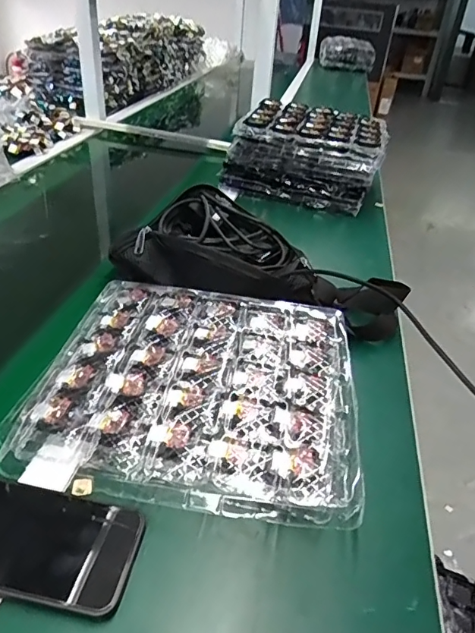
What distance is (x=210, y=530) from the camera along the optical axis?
0.37 meters

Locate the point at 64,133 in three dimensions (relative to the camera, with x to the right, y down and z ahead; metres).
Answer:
(-0.435, -0.458, 1.185)

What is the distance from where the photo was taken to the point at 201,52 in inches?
85.44

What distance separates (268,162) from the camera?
92.1 cm

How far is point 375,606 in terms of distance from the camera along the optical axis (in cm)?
33.9

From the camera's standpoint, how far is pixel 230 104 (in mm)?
2538

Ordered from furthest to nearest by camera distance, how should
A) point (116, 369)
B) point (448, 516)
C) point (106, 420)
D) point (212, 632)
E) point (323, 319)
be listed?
point (448, 516) > point (323, 319) > point (116, 369) > point (106, 420) > point (212, 632)

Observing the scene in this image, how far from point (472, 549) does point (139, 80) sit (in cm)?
173.4

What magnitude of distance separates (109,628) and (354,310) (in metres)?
0.45

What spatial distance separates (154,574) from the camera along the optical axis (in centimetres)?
33.7

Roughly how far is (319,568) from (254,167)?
2.471 ft

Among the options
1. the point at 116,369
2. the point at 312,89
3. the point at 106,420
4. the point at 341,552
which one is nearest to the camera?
the point at 341,552

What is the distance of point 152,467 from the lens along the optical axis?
1.226 feet

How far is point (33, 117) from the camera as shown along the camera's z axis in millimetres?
1142

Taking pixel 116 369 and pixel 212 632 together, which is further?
pixel 116 369

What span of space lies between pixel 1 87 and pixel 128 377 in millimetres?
1000

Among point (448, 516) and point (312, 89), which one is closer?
point (448, 516)

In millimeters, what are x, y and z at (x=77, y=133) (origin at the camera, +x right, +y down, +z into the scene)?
(-418, -475, 1230)

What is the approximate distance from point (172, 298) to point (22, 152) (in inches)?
28.34

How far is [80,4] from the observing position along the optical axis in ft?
3.77

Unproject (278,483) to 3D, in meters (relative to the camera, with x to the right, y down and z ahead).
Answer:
(0.033, 0.133, 0.376)

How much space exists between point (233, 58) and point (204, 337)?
7.517 ft

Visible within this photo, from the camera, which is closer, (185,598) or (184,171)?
(185,598)
